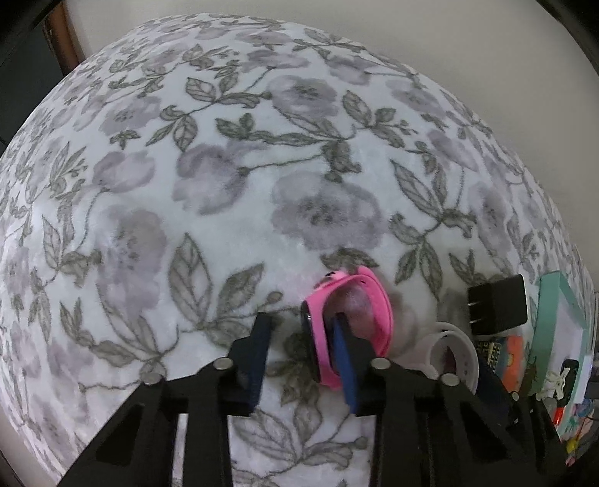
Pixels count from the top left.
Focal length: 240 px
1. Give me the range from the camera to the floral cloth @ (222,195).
14.2 centimetres
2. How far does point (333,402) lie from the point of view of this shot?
11.3 centimetres
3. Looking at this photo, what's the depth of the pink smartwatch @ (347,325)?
10.4 centimetres
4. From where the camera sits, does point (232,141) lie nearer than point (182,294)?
no
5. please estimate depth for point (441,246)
15.4 centimetres
